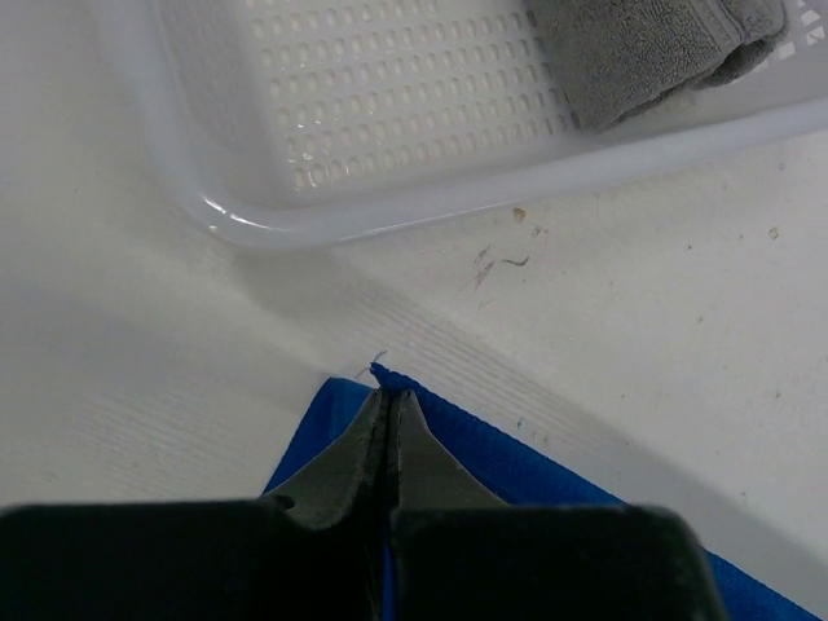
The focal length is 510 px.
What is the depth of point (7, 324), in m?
0.227
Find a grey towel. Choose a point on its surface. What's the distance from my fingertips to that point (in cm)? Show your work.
Where the fingertips would meet: at (394, 398), depth: about 14.8 cm
Grey towel: at (622, 54), depth: about 23.1 cm
Ahead = object depth - fingertip depth = 23.1 - 14.8 = 8.3 cm
Right of the fingertips: about 10.1 cm
Down from the fingertips: about -14.4 cm
Distance = sqrt(ahead^2 + right^2 + down^2) = sqrt(8.3^2 + 10.1^2 + (-14.4)^2) = 19.4 cm
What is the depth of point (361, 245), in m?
0.265
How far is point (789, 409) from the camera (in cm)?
32.2
